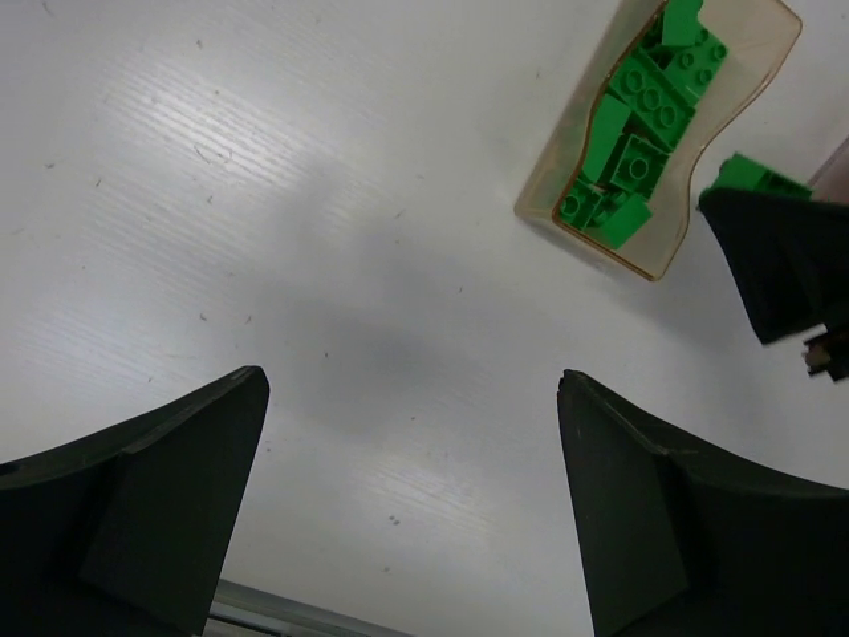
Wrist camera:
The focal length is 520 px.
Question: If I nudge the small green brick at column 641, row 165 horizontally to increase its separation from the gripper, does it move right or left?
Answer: Right

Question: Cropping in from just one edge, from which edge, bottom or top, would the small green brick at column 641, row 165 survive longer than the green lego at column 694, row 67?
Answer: Top

